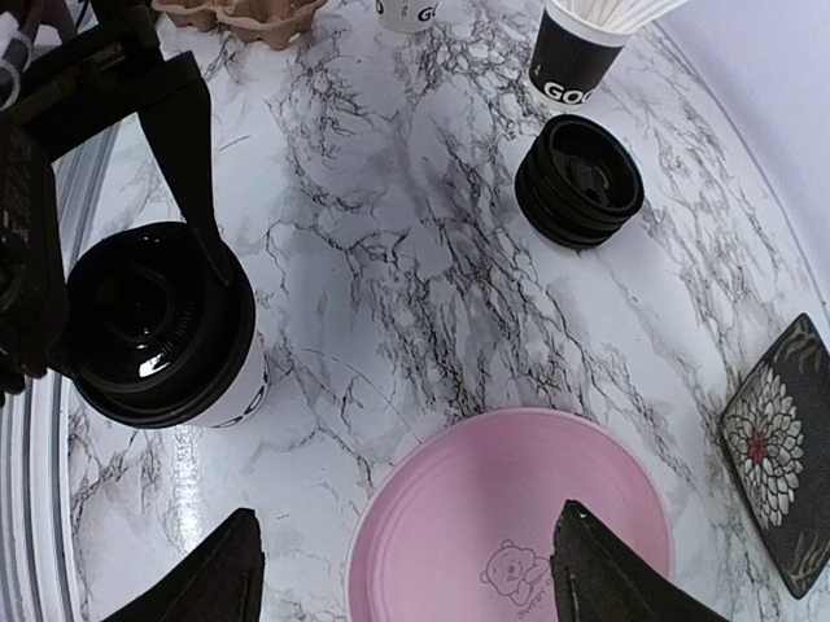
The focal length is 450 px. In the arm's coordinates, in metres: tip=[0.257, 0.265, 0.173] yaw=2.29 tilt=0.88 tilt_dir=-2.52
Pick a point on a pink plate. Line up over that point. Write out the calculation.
Pink plate: pixel (454, 543)
Spot straight below the gripper: (379, 514)
Offset right in the image ≈ 0.045 m
Offset up in the image ≈ -0.020 m
Image right, in the arm's axes = (cos(yaw), sin(yaw)) = (cos(2.29), sin(2.29)) = (-0.659, 0.752)
Image up, in the arm's axes = (-sin(yaw), cos(yaw)) = (-0.752, -0.659)
Move = offset right × image right + offset up × image up = 0.045 × (-0.659, 0.752) + (-0.020) × (-0.752, -0.659) = (-0.015, 0.047) m
Target = tip + move = (0.257, 0.265) + (-0.015, 0.047) = (0.242, 0.312) m
Distance to move = √((-0.015)² + 0.047²) = 0.049 m
Lined up to begin with (within 0.02 m)? 0.049 ≥ 0.02, so no
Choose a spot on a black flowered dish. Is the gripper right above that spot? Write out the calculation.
Black flowered dish: pixel (776, 420)
Spot straight below the gripper: (379, 514)
Offset right in the image ≈ 0.329 m
Offset up in the image ≈ 0.032 m
Image right, in the arm's axes = (cos(yaw), sin(yaw)) = (cos(2.29), sin(2.29)) = (-0.659, 0.752)
Image up, in the arm's axes = (-sin(yaw), cos(yaw)) = (-0.752, -0.659)
Move = offset right × image right + offset up × image up = 0.329 × (-0.659, 0.752) + 0.032 × (-0.752, -0.659) = (-0.241, 0.226) m
Target = tip + move = (0.257, 0.265) + (-0.241, 0.226) = (0.016, 0.491) m
Distance to move = √((-0.241)² + 0.226²) = 0.330 m
Lined up (within 0.02 m)? 0.330 ≥ 0.02, so no
